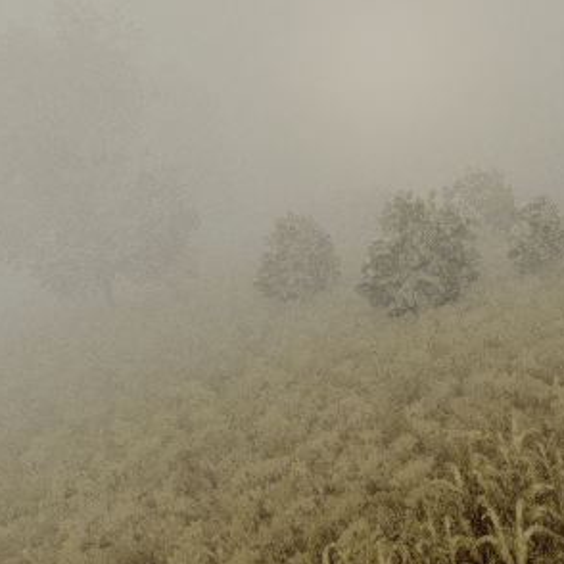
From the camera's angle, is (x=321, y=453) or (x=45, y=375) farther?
(x=45, y=375)

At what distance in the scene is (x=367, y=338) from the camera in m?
17.5

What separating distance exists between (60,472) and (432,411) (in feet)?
26.1

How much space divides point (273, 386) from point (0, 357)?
22.4 meters

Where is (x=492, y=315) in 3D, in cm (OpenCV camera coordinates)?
(580, 94, 1611)

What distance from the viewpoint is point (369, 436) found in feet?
36.9

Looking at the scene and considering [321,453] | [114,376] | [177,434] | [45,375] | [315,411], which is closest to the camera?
[321,453]

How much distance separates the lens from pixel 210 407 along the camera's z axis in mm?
15144

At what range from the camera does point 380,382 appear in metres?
13.9

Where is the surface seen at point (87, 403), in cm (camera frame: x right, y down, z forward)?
(-532, 347, 1877)

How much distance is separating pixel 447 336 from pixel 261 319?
10420 mm

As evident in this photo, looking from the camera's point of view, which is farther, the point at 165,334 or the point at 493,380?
the point at 165,334

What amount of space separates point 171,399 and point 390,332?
635 centimetres

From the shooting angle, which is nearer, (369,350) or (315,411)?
(315,411)

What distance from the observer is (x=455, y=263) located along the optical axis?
18.2 meters

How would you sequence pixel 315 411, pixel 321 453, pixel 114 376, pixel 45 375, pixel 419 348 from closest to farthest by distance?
pixel 321 453 < pixel 315 411 < pixel 419 348 < pixel 114 376 < pixel 45 375

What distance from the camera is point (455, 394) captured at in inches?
487

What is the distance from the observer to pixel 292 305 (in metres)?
25.8

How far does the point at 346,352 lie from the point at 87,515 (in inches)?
298

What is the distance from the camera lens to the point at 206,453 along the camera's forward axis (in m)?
13.4

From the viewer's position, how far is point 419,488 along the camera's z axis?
8266mm
